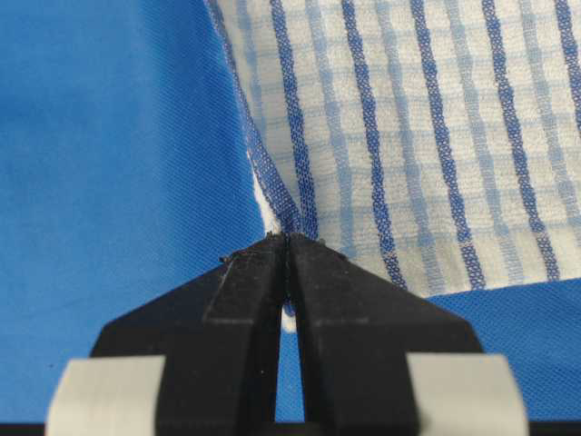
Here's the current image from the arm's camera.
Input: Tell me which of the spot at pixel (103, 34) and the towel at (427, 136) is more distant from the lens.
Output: I think the spot at pixel (103, 34).
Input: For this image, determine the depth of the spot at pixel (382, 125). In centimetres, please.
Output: Looks like 22.2 centimetres.
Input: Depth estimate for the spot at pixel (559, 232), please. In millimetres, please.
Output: Estimated at 212 millimetres.
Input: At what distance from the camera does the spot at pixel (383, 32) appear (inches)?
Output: Its depth is about 8.9 inches.
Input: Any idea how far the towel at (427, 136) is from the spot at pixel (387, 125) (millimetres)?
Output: They're about 16 millimetres apart.
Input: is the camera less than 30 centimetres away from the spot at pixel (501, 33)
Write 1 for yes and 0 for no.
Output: 1
